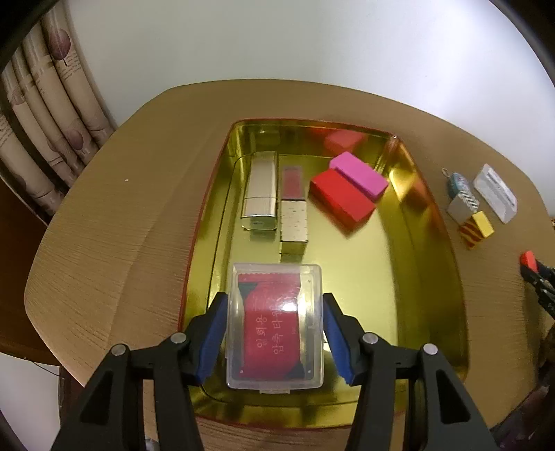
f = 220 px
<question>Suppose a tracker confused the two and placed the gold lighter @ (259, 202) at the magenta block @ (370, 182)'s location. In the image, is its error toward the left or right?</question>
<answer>right</answer>
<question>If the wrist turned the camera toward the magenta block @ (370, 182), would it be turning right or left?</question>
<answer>right</answer>
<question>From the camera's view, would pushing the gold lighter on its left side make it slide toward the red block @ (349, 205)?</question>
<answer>yes</answer>
